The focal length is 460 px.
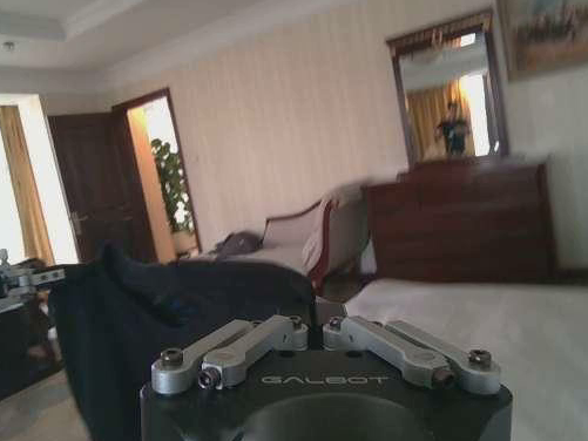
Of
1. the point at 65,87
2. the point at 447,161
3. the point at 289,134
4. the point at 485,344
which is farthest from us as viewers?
the point at 65,87

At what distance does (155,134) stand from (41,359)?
8.435 feet

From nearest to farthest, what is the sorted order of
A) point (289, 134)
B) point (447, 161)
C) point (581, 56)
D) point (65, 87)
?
point (581, 56)
point (447, 161)
point (289, 134)
point (65, 87)

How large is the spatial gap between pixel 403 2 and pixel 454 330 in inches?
109.40

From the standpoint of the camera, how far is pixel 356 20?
3469 mm

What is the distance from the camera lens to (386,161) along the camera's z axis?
3591mm

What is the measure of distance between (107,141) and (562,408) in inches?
196.64

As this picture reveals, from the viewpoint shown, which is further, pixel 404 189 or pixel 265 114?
pixel 265 114

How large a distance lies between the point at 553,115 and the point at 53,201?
14.724ft

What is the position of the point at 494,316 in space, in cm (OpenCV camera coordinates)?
(55.4, 26.4, 128.3)

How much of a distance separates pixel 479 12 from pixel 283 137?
1.794m

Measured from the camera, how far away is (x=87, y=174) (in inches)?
186.96

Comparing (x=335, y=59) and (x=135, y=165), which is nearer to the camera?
(x=335, y=59)

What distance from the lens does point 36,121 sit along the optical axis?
4529 mm

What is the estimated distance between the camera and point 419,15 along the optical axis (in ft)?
10.604

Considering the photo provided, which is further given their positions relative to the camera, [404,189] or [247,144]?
[247,144]

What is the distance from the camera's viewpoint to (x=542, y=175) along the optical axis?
2652mm

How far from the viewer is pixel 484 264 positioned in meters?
2.925

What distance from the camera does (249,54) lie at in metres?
4.010

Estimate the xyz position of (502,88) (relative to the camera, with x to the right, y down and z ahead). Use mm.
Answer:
(1396, -885, 3054)

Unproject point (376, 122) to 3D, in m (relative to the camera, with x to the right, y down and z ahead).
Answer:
(0.638, -0.765, 3.569)

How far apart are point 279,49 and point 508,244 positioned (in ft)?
7.784

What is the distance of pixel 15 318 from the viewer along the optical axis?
3.097 m
